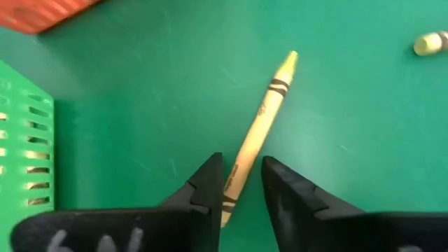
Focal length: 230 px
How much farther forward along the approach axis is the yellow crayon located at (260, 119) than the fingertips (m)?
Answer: 0.008
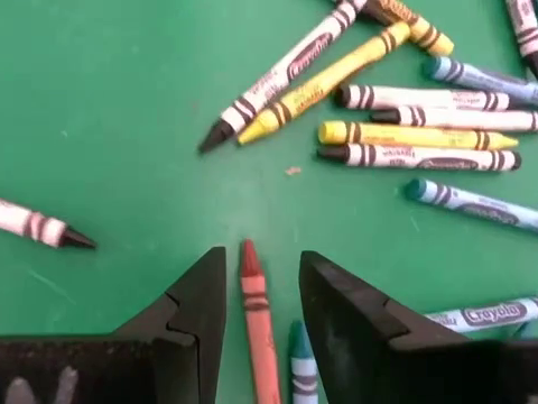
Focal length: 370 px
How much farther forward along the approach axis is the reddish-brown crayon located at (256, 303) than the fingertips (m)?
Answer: 0.008
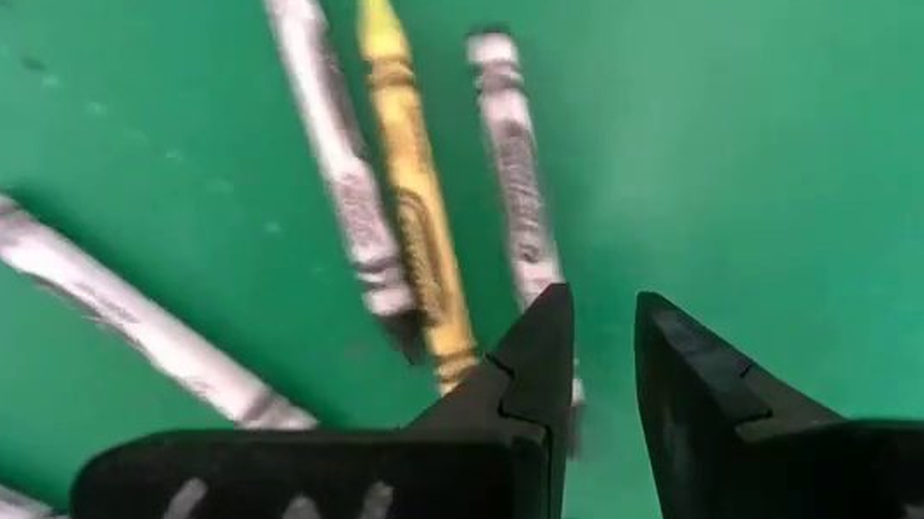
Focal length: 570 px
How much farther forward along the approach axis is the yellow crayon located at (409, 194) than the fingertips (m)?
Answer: 0.016
